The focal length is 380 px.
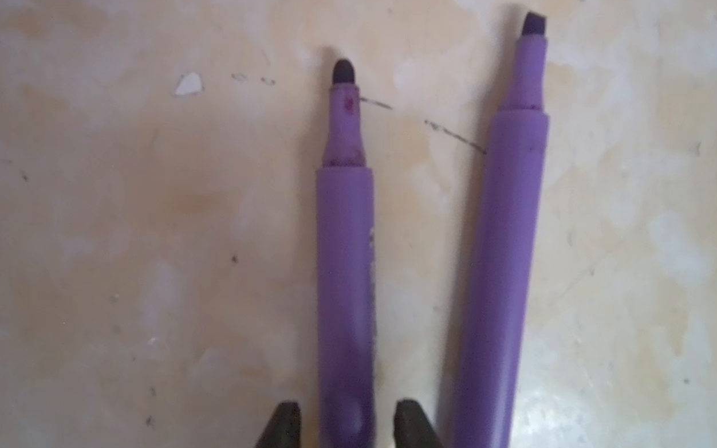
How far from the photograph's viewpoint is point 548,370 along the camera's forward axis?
11.8 centimetres

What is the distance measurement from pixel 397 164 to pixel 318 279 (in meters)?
0.037

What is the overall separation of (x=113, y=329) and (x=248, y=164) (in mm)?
54

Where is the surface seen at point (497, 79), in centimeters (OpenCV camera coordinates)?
(4.0, -3.9, 11.1)

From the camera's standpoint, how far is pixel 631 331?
12.1 cm

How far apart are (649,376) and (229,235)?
0.429 feet

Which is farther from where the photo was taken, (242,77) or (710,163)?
(710,163)

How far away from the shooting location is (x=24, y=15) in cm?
9.2

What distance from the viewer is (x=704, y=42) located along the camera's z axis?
11.9 cm

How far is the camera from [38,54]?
0.304 feet

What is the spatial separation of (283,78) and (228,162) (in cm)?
2.6

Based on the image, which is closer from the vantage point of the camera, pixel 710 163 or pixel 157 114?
pixel 157 114

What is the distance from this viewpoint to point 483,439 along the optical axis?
0.104m

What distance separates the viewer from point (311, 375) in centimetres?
10.8

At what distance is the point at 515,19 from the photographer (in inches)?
4.34

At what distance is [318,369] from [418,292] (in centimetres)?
3.4

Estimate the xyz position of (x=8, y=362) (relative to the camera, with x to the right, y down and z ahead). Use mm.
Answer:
(-90, 33, 97)

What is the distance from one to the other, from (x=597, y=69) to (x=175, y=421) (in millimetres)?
151

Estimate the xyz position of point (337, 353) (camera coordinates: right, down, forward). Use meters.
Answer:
(-0.005, 0.029, 0.095)

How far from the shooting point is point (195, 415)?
10.4 cm
